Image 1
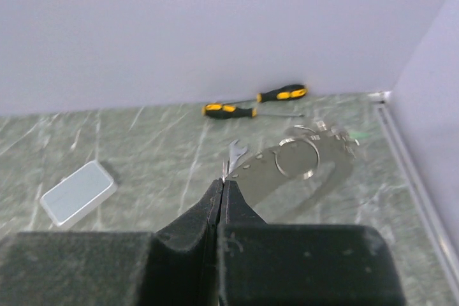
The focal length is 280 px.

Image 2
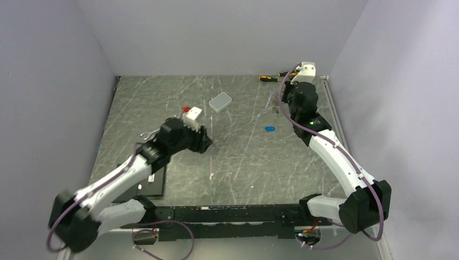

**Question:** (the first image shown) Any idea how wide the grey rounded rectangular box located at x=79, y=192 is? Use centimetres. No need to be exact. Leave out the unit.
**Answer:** 7

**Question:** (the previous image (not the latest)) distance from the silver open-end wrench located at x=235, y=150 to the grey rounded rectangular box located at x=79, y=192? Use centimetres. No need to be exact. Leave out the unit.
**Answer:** 27

